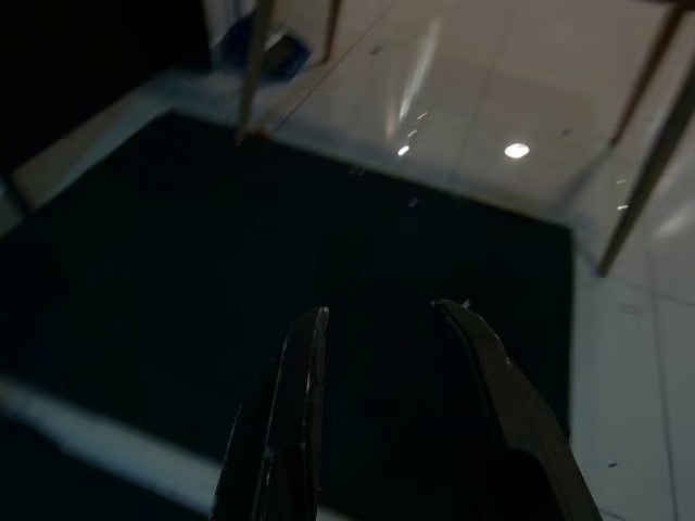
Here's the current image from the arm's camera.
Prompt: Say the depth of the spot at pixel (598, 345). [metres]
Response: About 0.907 metres

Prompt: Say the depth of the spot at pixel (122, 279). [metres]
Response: About 0.913 metres

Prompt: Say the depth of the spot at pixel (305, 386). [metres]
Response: About 0.076 metres

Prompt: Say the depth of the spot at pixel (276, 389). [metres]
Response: About 0.076 metres

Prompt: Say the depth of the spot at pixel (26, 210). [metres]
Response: About 1.007 metres

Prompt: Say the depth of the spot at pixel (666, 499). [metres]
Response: About 0.746 metres

